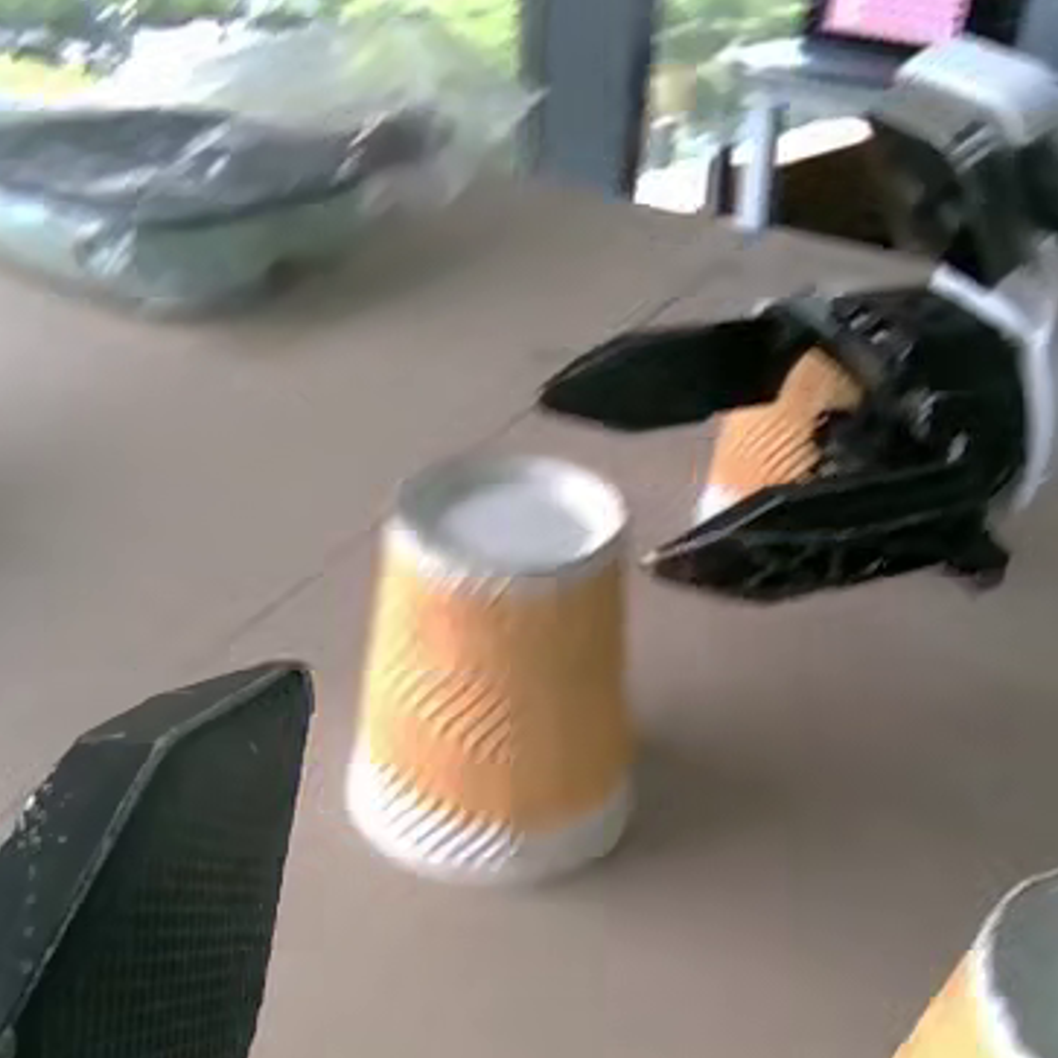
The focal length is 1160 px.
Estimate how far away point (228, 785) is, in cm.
8.0
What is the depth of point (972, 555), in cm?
27.6
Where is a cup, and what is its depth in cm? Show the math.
Pixel: (491, 767)
Edge pixels: (489, 459), (489, 881)
Size in pixels = 881 - 459 = 422 px
True size ≈ 9.8 cm
Depth = focal length * true size / size in pixels = 1160 * 9.8 / 422 = 26.9 cm
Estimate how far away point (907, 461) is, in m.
0.263
